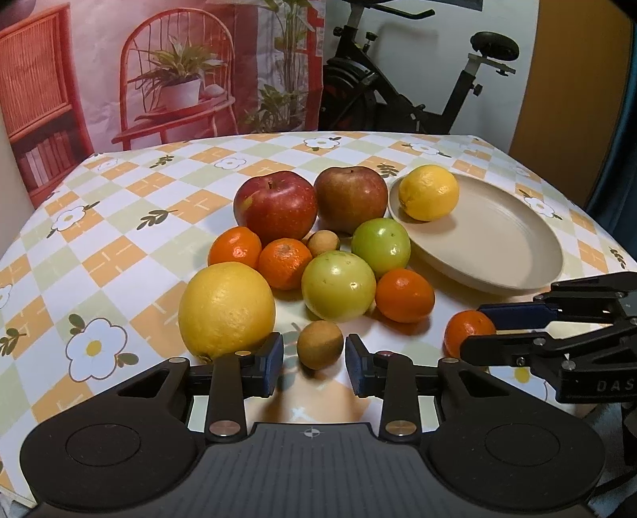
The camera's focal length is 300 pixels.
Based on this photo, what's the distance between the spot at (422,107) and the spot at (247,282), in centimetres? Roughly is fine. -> About 114cm
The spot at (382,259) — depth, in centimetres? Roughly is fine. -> About 21cm
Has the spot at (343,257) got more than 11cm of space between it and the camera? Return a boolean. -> True
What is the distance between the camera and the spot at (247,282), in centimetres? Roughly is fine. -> About 15cm
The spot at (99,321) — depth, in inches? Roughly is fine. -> About 7in
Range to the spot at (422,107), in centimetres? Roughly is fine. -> About 101cm
